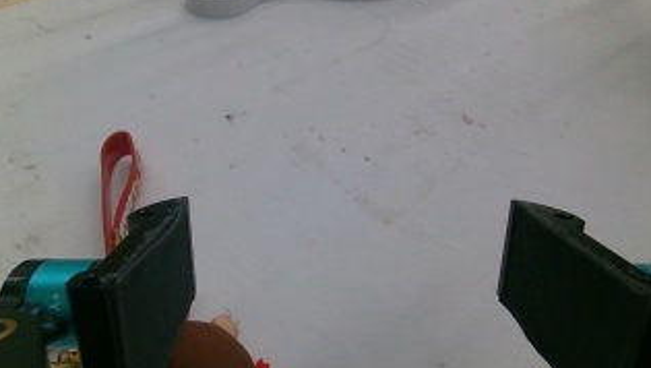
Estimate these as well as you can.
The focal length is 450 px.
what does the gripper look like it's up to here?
it seems to be hovering with its jaws open, maybe getting ready to pick something up.
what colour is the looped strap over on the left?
the looped strap is mostly red.
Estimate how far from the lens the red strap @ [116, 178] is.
Around 23.5 centimetres.
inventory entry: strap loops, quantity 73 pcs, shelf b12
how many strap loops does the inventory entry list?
73 pcs
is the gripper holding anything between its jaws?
no, nothing there
